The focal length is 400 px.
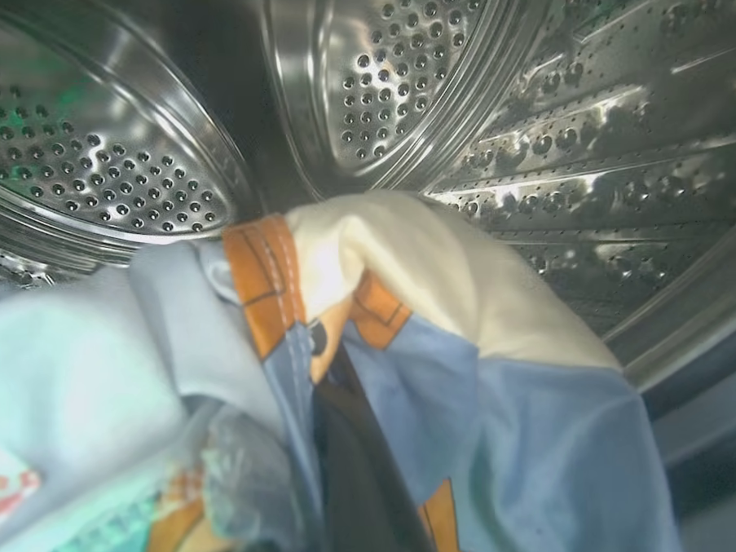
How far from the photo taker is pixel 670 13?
212 mm

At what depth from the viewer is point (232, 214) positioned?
361mm

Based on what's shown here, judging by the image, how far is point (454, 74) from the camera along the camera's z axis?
12.51 inches

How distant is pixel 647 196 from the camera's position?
0.218 m

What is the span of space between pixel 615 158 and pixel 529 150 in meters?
0.063

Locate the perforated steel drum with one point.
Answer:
(36, 141)

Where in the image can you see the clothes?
[508,434]

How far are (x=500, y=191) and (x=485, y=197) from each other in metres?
0.013

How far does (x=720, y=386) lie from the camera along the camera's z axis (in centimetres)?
11.5

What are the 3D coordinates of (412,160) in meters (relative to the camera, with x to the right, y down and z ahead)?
(0.038, -0.101, 0.353)

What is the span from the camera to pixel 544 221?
0.879 ft

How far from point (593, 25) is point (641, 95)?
61 millimetres

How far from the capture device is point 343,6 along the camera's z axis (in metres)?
0.267

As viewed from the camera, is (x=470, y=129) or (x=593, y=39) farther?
(x=470, y=129)

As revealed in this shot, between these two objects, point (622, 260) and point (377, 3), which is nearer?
point (622, 260)

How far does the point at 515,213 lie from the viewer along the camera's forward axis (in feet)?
0.948

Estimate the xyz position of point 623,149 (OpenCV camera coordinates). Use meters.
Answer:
(0.138, -0.069, 0.233)

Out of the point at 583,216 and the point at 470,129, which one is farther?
the point at 470,129
